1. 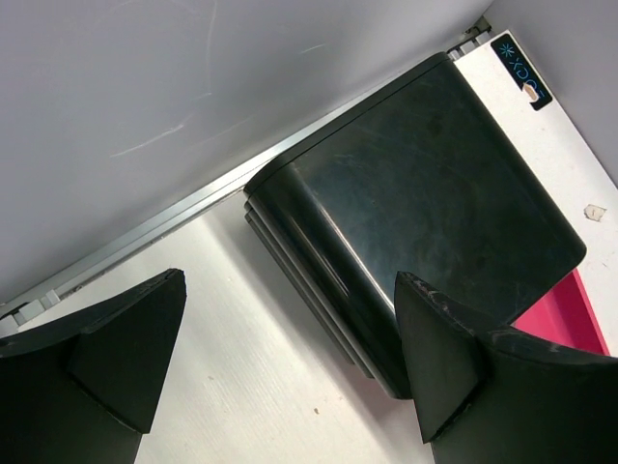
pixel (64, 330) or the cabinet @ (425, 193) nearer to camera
Pixel (64, 330)
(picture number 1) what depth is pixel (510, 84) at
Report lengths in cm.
50.2 cm
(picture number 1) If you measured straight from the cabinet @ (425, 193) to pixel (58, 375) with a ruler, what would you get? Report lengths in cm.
24.0 cm
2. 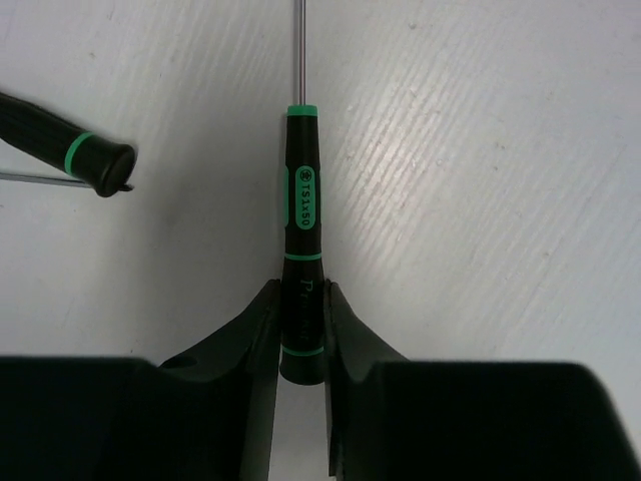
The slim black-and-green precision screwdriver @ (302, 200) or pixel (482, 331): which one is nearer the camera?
The slim black-and-green precision screwdriver @ (302, 200)
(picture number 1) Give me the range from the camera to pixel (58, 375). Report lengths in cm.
7.4 cm
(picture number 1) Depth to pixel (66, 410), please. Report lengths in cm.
7.7 cm
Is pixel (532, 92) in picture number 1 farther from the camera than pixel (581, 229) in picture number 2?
Yes
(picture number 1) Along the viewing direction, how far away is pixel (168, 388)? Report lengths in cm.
39.8 cm
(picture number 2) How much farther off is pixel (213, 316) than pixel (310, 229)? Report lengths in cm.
2.2 cm
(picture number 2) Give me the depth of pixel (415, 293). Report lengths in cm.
15.5 cm
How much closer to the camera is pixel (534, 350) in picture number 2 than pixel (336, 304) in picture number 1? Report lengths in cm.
10.4 cm
